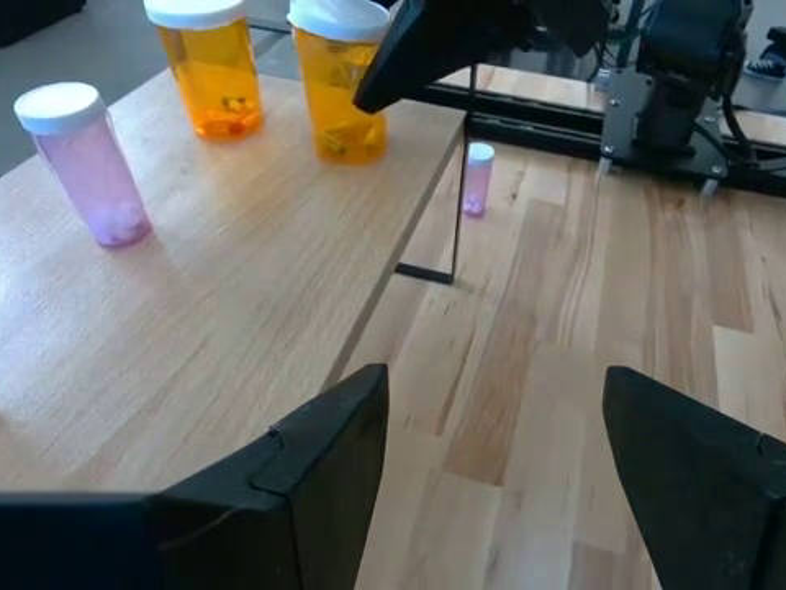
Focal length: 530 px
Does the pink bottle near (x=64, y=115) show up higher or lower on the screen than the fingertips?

higher

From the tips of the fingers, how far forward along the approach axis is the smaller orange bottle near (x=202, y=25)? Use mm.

170

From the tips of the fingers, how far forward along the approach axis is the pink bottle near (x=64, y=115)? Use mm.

97

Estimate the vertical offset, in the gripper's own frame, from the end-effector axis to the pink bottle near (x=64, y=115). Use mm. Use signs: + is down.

-53

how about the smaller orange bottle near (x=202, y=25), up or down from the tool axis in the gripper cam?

up

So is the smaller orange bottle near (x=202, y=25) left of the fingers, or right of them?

left

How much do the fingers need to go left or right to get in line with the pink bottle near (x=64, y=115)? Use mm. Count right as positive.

-148

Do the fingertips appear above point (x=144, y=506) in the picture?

yes

